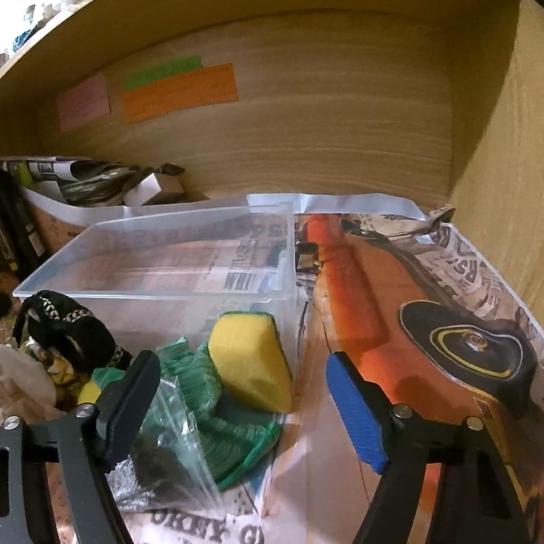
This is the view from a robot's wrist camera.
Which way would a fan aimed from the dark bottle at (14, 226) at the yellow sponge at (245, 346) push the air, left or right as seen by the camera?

right

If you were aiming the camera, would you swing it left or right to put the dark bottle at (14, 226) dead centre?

left

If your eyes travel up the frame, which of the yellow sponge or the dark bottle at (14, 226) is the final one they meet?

the dark bottle

